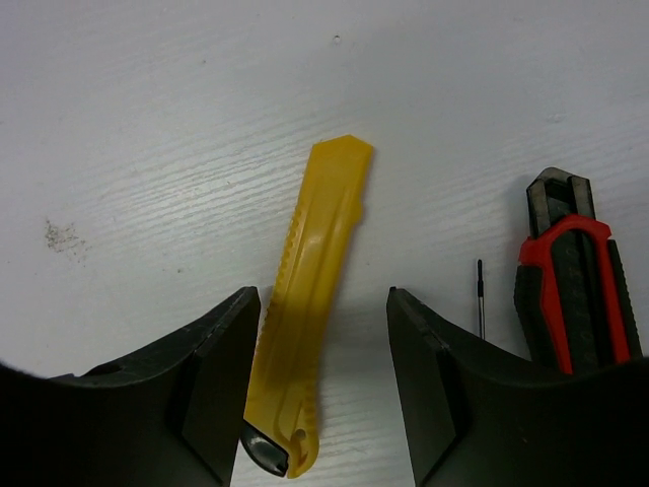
[request] If you cropped inward from the left edge of this photo, which would be cut off first, the red-and-black utility knife at (571, 296) or the yellow utility knife at (280, 440)?
[reply] the yellow utility knife
[request] In the camera view, which side of the red-and-black utility knife at (571, 296), left or right, faces away from the gripper?
[reply] right
